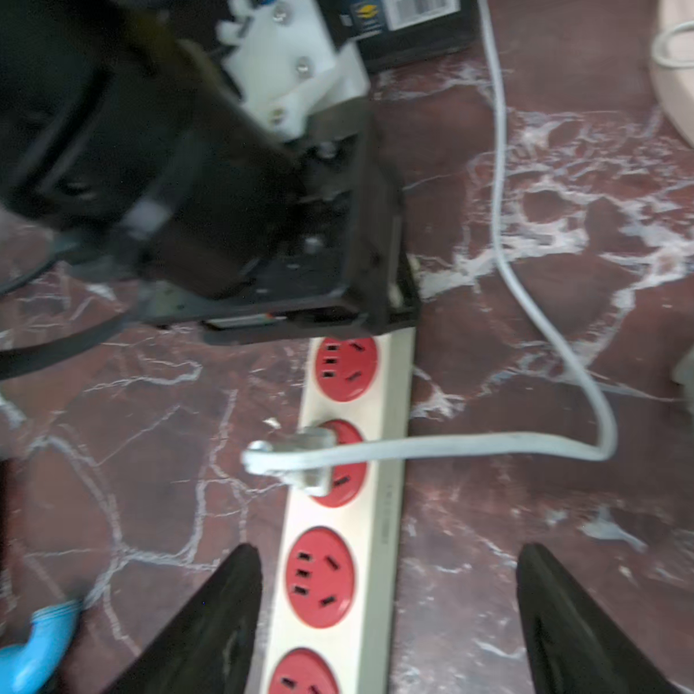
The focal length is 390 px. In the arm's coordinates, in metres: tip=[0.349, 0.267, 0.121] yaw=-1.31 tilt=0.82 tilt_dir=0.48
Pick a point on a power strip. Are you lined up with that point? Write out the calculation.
Power strip: at (333, 659)
Where the gripper would land if lowered straight down: (439, 524)
Gap right in the picture ≈ -0.042 m
Gap up in the picture ≈ -0.047 m
Picture right, in the arm's axes = (cos(yaw), sin(yaw)) = (cos(-1.31), sin(-1.31)) = (0.258, -0.966)
Picture up, in the arm's axes = (-sin(yaw), cos(yaw)) = (0.966, 0.258)
Move = gap right × picture right + gap up × picture up = -0.042 × (0.258, -0.966) + (-0.047) × (0.966, 0.258) = (-0.056, 0.028) m
Target = tip + move = (0.349, 0.267) + (-0.056, 0.028) = (0.293, 0.295) m
Length of the move = √((-0.056)² + 0.028²) = 0.063 m
Lined up (within 0.02 m)? 0.063 ≥ 0.02, so no
